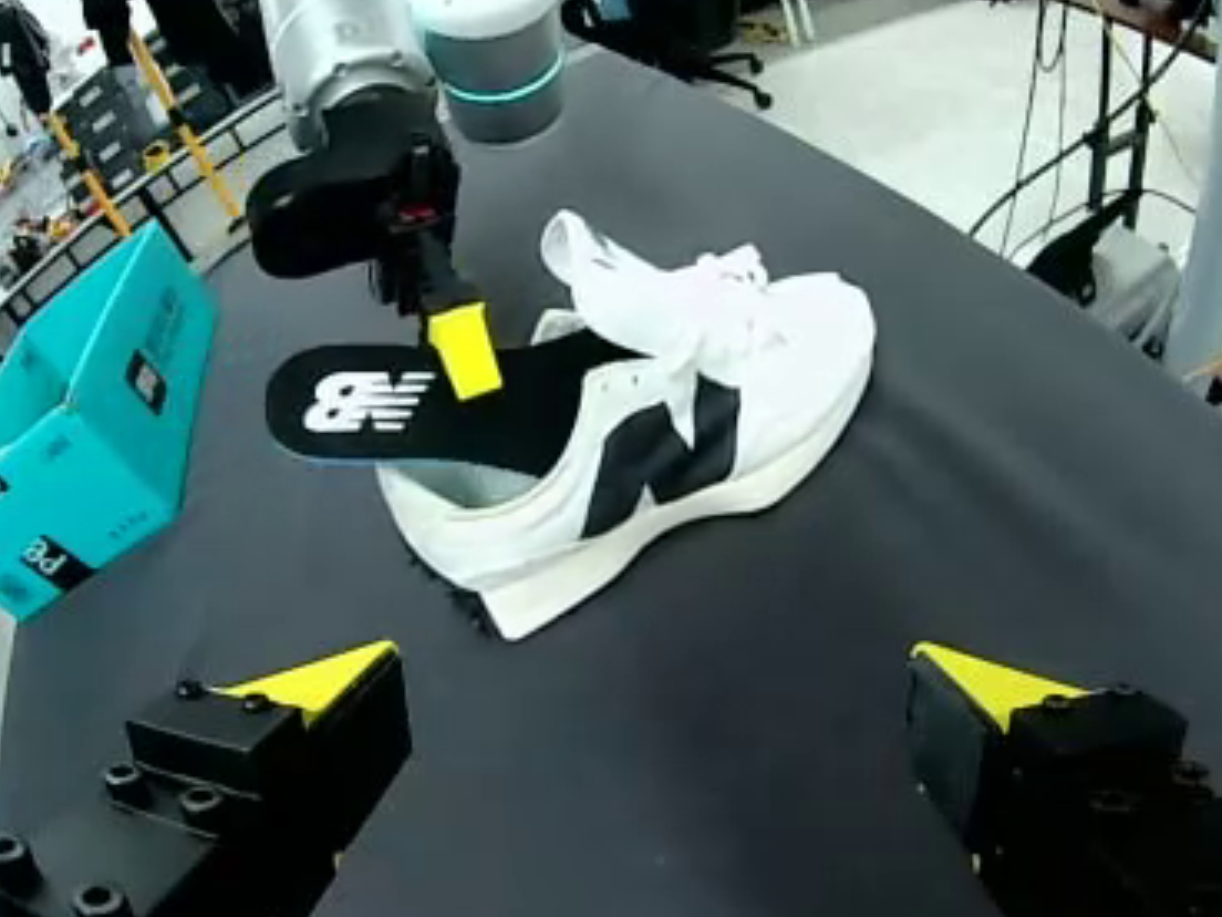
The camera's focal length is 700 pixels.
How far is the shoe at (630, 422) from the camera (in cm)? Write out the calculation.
Actual size ≈ 24.7 cm
Opposite edges: (492, 620), (751, 250)
Apparent size = √((751 − 492)² + (620 − 250)²) = 452 px
Distance = focal length × actual size / apparent size = 700 × 24.7 / 452 = 38.3 cm
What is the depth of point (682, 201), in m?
0.630
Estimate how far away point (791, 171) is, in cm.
61.8
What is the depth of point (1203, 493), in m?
0.293
